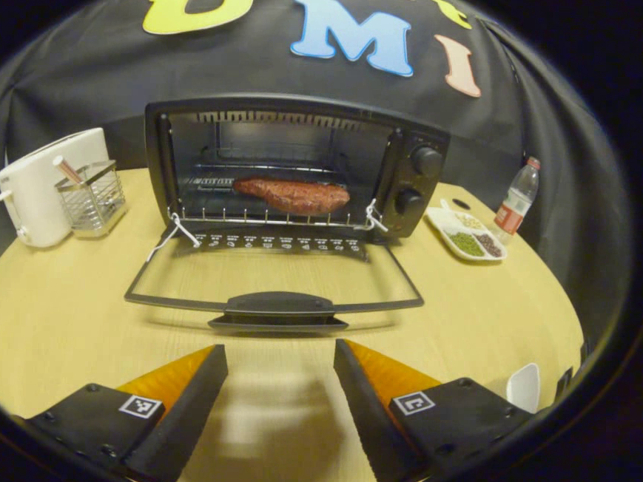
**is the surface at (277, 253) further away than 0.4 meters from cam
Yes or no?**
No

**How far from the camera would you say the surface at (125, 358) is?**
0.143 meters

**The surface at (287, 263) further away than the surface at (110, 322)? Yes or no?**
Yes

